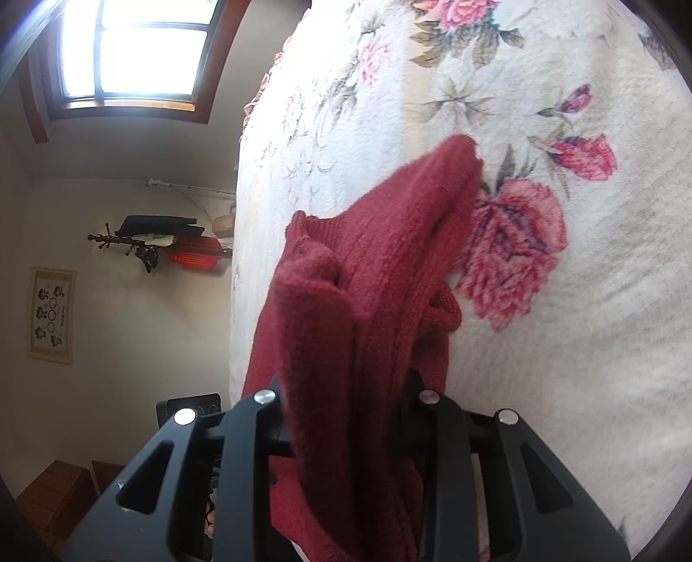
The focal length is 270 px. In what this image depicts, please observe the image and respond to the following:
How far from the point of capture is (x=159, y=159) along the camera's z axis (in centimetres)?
179.8

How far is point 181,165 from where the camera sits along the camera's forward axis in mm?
1973

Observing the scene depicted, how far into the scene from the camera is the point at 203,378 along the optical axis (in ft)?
7.015

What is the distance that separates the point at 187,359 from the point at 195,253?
0.975m

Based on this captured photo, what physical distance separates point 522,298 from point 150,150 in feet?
8.789

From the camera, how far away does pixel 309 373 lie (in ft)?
0.230

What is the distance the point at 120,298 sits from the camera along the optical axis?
5.806ft

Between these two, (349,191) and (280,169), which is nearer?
(349,191)

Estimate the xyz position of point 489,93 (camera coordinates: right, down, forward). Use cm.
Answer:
(10.2, -13.8, 13.5)

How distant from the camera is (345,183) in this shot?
337 millimetres

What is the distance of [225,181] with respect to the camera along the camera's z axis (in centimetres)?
236.4

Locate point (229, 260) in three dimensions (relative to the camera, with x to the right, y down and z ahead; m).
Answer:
(-1.168, -0.240, 2.449)

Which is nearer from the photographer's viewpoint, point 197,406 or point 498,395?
point 498,395

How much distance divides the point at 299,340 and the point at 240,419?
0.032 metres

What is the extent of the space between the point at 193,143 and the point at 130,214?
93.3cm

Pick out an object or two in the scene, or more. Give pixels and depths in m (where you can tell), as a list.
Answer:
- coat rack (151, 247): 1.717 m
- bedspread (584, 346)
- sweater (368, 303)
- window (134, 52)

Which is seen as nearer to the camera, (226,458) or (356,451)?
(226,458)

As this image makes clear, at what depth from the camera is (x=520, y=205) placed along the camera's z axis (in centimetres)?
12.8
